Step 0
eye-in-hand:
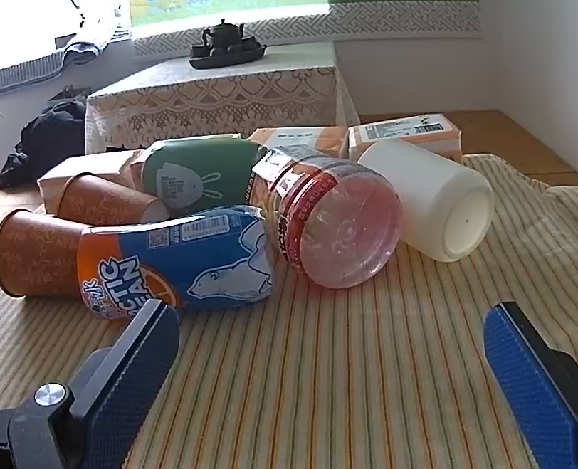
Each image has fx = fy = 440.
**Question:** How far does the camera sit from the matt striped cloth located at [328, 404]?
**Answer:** 0.220 meters

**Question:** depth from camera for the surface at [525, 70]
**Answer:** 1.376 meters

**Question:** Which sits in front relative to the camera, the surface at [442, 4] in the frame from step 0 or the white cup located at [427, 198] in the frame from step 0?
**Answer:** The white cup located at [427, 198] in the frame from step 0

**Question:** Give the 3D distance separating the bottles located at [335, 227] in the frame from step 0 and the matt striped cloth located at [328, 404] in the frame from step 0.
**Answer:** 0.109 meters

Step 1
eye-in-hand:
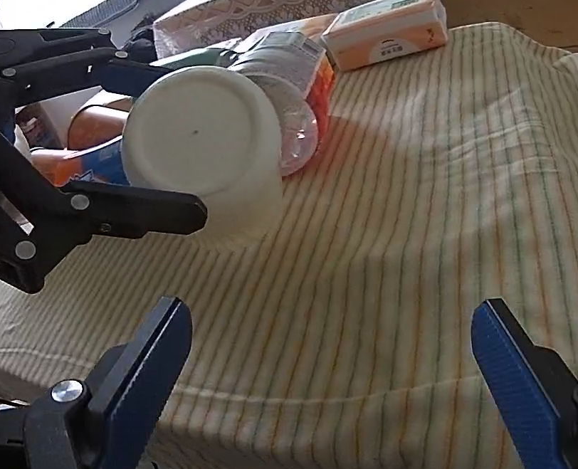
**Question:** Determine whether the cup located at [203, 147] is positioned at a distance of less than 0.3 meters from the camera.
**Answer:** Yes

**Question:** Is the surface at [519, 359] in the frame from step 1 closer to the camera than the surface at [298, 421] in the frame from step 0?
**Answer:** Yes

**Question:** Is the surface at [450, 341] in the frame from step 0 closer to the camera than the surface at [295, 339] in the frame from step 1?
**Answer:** No

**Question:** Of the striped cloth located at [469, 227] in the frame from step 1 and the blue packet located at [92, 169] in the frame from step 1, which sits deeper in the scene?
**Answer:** The blue packet

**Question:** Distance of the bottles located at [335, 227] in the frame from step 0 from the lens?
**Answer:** 0.271 meters

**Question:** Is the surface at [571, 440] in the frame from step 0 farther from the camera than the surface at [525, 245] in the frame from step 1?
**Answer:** No

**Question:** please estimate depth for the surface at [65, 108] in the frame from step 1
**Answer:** 2.449 meters

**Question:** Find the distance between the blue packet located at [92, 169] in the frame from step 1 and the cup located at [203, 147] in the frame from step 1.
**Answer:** 0.183 meters

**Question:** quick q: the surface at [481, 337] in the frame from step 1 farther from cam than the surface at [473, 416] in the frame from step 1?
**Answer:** No

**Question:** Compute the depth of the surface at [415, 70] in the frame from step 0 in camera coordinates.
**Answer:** 1.677 meters

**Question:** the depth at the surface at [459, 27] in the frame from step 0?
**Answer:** 1.558 meters

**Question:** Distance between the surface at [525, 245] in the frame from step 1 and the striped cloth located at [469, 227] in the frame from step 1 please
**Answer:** 0.030 meters

